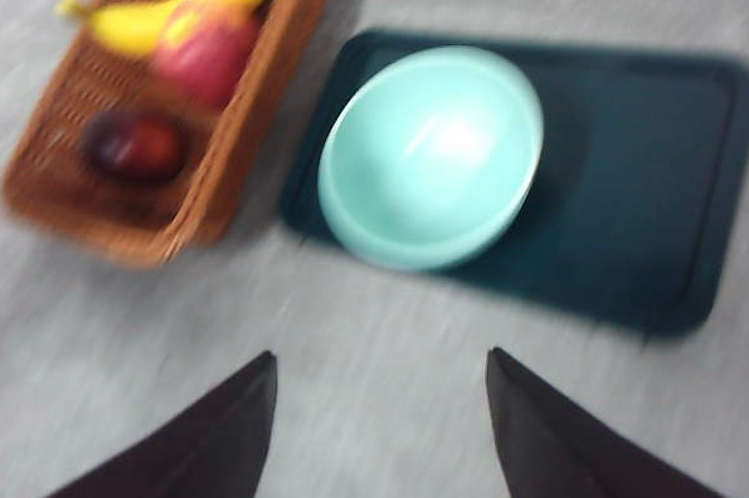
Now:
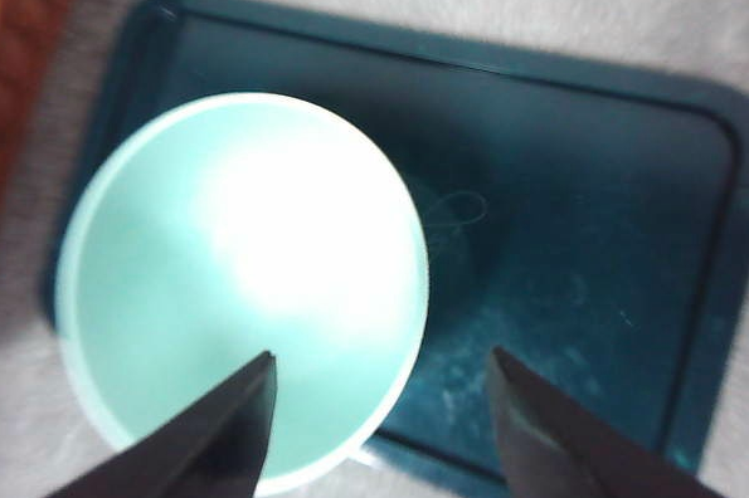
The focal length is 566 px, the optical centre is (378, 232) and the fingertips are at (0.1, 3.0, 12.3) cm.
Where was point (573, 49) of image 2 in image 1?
[629, 45]
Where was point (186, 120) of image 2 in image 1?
[393, 76]
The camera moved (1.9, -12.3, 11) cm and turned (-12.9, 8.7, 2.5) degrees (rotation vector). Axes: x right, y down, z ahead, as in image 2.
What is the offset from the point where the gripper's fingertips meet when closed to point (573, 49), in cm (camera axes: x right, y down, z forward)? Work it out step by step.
Same point in image 1: (629, 45)
Lens distortion: small
Without the rotation = (629, 45) rotated by (12.9, -8.7, -2.5) degrees = (541, -105)
Shift in y = -105 - 49 = -154 px
Pixels from centre = -105 - 232 = -337 px
Depth = (focal length * move down - pixels from centre * move ahead) / shift = (566 * (-12.3) - (-337) * 11) / (-154) = (-6961.8 - (-3707)) / (-154) = -3254.8 / (-154) = 21.1 cm
Right of the camera = (x - centre x) * depth / focal length = (573 - 378) * 21.1 / 566 = 7.3 cm
Down from the camera = (y - centre y) * depth / focal length = (49 - 232) * 21.1 / 566 = -6.8 cm
From the fingertips = (right, down, depth) - fingertips = (7.3, -6.8, 21.1) - (0.1, 3.0, 12.3) = (7.2, -9.8, 8.8) cm
If I closed now, would that point be between the fingertips? no
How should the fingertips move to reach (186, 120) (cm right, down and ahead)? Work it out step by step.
Same point in image 1: (393, 76)
Lens distortion: small
Without the rotation = (393, 76) rotated by (12.9, -8.7, -2.5) degrees = (293, -74)
Shift in y = -74 - 120 = -194 px
Pixels from centre = -74 - 232 = -306 px
Depth = (focal length * move down - pixels from centre * move ahead) / shift = (566 * (-12.3) - (-306) * 11) / (-194) = (-6961.8 - (-3366)) / (-194) = -3595.8 / (-194) = 18.5 cm
Right of the camera = (x - centre x) * depth / focal length = (186 - 378) * 18.5 / 566 = -6.3 cm
Down from the camera = (y - centre y) * depth / focal length = (120 - 232) * 18.5 / 566 = -3.7 cm
From the fingertips = (right, down, depth) - fingertips = (-6.3, -3.7, 18.5) - (0.1, 3.0, 12.3) = (-6.4, -6.7, 6.2) cm
If I closed now, would that point be between the fingertips? no
